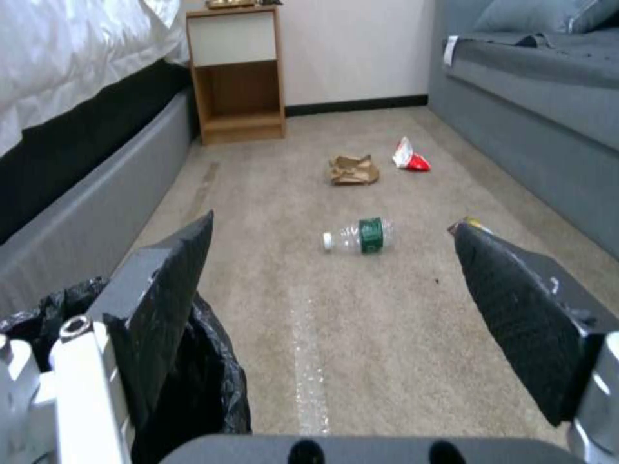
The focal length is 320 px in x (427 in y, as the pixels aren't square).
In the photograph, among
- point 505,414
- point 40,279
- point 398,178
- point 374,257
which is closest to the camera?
point 505,414

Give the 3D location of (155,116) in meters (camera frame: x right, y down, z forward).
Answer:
(-0.585, -0.329, 1.198)

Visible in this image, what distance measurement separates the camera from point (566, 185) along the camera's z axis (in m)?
0.846

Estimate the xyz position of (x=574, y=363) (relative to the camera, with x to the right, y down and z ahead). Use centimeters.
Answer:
(6.7, 2.5, 7.8)

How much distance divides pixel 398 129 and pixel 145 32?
1.123 meters

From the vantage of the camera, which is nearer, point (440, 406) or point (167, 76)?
point (440, 406)

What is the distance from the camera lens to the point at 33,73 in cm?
56.2

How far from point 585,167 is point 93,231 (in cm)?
119.4

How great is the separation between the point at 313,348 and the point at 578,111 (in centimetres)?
78.7

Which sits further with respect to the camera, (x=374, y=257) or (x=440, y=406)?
(x=374, y=257)

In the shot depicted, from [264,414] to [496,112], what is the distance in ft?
3.646

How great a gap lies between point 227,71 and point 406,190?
111.8 centimetres

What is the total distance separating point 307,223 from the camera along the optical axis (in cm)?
95.0

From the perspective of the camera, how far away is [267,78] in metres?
1.693

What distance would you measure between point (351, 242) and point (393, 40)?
124.6 centimetres

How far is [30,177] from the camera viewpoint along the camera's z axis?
59.7 cm

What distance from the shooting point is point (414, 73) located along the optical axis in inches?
70.24

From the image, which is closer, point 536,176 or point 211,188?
point 536,176

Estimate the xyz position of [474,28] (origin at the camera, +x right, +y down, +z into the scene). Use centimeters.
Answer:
(79.1, -72.3, 148.4)

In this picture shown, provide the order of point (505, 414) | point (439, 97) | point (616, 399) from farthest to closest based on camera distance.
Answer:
point (439, 97)
point (505, 414)
point (616, 399)

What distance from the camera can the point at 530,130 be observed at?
0.953 m

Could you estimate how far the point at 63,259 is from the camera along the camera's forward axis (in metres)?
0.613

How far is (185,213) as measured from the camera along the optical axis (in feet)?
3.419
